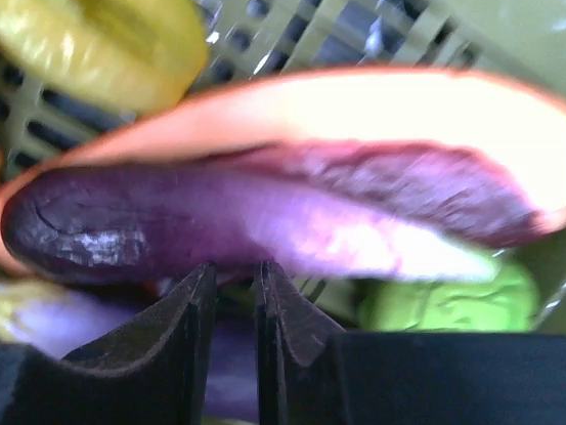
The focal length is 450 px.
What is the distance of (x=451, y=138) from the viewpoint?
167 mm

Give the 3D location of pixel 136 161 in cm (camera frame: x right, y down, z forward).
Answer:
(-5.1, -1.8, 15.1)

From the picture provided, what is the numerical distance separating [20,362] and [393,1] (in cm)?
20.7

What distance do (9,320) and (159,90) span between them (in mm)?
99

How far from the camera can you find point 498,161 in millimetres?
171

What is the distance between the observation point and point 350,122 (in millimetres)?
161

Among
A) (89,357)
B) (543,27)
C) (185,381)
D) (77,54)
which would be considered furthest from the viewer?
(543,27)

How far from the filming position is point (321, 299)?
22.1 cm

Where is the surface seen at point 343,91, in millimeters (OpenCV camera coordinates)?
(21, -43, 159)

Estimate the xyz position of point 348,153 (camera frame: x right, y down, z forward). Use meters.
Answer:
(0.023, -0.021, 0.160)

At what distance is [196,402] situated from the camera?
0.395 ft

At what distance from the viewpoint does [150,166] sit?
14.8 cm

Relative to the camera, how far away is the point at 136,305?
0.529 ft

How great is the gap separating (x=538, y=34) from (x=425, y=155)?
0.337 ft

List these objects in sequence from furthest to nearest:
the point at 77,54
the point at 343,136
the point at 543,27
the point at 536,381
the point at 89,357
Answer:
the point at 543,27
the point at 343,136
the point at 77,54
the point at 89,357
the point at 536,381

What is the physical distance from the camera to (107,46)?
142 millimetres

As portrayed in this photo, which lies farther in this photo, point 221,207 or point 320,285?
point 320,285

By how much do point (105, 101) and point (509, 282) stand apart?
0.549 ft

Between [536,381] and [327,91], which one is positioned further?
[327,91]

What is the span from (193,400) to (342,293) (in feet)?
0.393

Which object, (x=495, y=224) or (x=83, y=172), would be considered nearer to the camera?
(x=83, y=172)

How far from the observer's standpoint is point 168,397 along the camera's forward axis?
0.283ft
